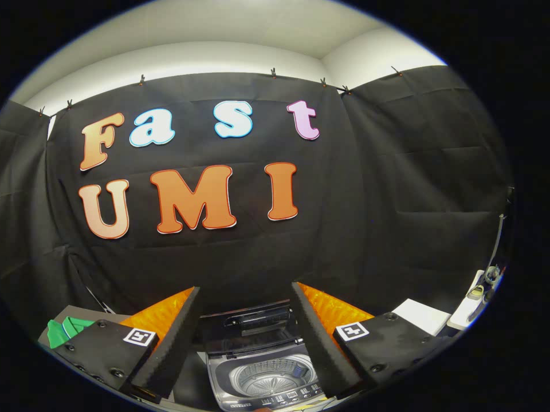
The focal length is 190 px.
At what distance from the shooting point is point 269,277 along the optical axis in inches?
36.52

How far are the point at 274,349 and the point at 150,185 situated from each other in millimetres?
921

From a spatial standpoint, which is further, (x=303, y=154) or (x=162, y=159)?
(x=303, y=154)

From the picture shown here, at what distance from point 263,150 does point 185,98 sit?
1.873 ft

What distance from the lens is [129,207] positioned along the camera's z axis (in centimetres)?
70.1

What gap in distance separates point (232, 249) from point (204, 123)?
75.0 centimetres

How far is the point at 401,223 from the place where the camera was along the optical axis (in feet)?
3.197

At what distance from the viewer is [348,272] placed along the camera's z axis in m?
1.076

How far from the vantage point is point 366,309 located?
1.026 m

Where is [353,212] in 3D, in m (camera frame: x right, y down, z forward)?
(0.491, 0.037, 1.095)

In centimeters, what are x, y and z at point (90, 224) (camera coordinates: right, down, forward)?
(-95.8, 9.8, 62.2)

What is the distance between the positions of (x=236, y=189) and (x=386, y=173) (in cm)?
93.0

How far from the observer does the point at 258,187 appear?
2.988 feet

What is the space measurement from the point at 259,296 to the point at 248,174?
0.747 meters

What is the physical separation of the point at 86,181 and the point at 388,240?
179.8cm

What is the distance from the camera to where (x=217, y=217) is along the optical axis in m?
0.843

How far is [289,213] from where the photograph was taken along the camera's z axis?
0.963 m

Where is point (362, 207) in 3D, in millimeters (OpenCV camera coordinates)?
(566, 5, 1121)

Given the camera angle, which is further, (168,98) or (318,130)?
(318,130)

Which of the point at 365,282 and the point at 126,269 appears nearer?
the point at 126,269

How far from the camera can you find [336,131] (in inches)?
42.70
